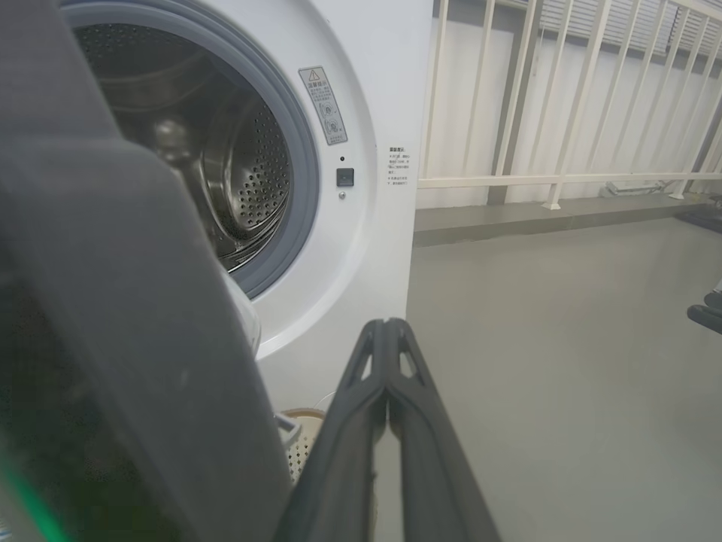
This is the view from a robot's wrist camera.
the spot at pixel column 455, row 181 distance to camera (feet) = 4.9
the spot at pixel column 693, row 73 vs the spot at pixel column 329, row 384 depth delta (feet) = 3.3
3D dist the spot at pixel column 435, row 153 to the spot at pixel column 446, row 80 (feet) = 0.9
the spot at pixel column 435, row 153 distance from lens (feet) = 4.7
